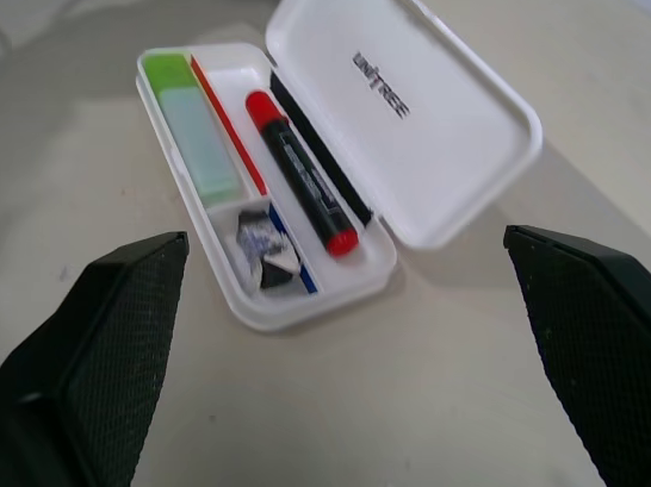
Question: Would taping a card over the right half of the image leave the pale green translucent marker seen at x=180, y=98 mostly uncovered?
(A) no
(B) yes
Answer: B

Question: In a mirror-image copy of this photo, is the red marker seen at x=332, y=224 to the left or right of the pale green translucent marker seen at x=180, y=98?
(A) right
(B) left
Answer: B

